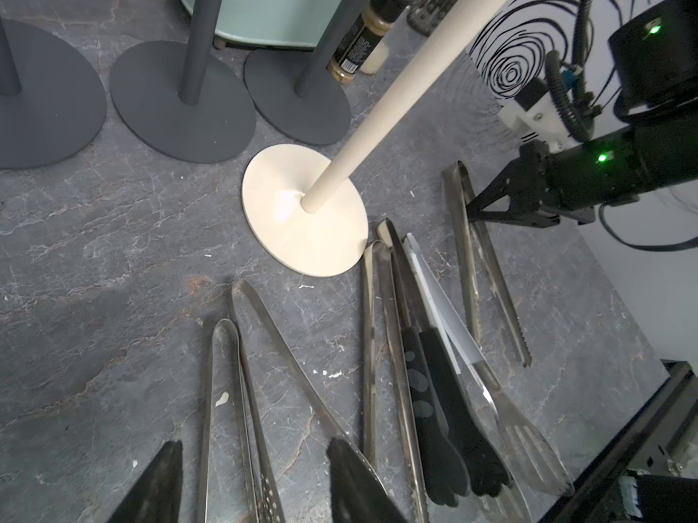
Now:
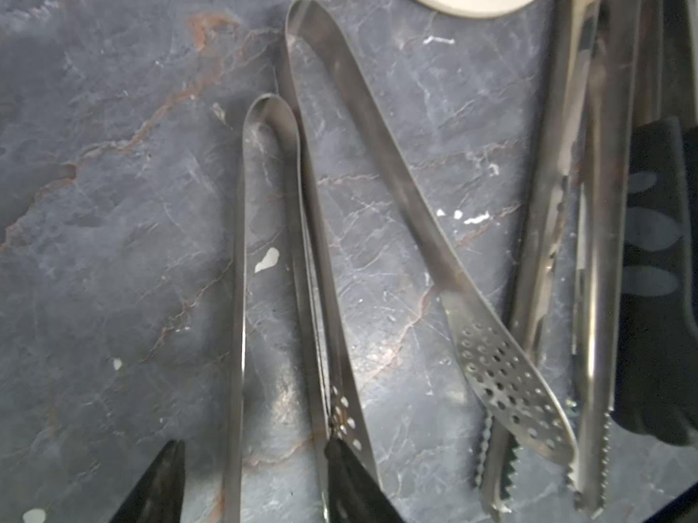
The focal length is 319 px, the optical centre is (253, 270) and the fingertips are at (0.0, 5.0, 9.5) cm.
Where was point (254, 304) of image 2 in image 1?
[215, 425]
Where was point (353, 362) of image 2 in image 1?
[272, 462]
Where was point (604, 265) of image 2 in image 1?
[405, 401]
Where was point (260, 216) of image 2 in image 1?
[219, 374]
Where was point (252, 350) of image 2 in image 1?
[213, 455]
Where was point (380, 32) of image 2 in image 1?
[277, 284]
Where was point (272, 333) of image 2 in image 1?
[224, 443]
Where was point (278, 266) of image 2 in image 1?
[228, 402]
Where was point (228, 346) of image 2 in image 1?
[199, 452]
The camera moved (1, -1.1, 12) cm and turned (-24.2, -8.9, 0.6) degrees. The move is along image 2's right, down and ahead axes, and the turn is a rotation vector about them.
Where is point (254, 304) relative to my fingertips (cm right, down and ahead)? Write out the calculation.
Match in image 1: (215, 425)
Lens distortion: small, but non-square pixels can throw off triangulation
Depth ≈ 12.2 cm
Right of the camera = (x − centre x) × depth ÷ focal length = (254 − 253) × 12.2 ÷ 319 = 0.0 cm
Down from the camera = (y − centre y) × depth ÷ focal length = (304 − 270) × 12.2 ÷ 319 = 1.3 cm
Offset = (right, down, depth) − fingertips = (0.0, 1.3, 12.2) − (0.0, 5.0, 9.5) = (0.0, -3.7, 2.7) cm
Is that point where the fingertips would close? no
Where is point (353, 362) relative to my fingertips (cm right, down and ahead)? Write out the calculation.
Match in image 1: (272, 462)
Lens distortion: small, but non-square pixels can throw off triangulation
Depth ≈ 13.1 cm
Right of the camera ≈ 4.1 cm
Down from the camera ≈ 3.5 cm
Offset = (right, down, depth) − fingertips = (4.1, 3.5, 13.1) − (0.0, 5.0, 9.5) = (4.1, -1.5, 3.6) cm
Is that point where the fingertips would close? no
